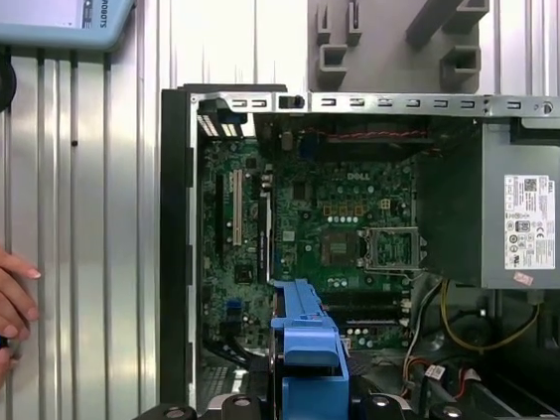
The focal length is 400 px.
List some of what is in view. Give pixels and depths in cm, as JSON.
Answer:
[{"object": "motherboard", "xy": [331, 230], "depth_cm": 46.2}]

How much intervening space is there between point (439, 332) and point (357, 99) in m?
0.311

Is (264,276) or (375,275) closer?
(264,276)

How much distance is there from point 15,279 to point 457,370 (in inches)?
20.61

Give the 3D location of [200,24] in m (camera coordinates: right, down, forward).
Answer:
(-0.098, -0.228, 0.489)

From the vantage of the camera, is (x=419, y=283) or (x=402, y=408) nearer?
(x=402, y=408)

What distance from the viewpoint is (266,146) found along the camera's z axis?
462 mm

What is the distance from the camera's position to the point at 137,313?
18.58 inches

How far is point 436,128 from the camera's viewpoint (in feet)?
1.126

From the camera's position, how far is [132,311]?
472 millimetres

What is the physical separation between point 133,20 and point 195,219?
322 mm

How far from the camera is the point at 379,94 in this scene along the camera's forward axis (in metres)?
0.310

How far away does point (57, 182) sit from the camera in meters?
0.477

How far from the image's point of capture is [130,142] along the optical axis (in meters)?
0.483

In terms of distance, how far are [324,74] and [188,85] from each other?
0.605ft

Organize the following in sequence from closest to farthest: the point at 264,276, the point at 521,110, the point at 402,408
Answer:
the point at 402,408, the point at 521,110, the point at 264,276

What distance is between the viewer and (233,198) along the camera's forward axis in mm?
452

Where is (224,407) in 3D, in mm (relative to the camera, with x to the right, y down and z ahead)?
(-15, 54, 105)
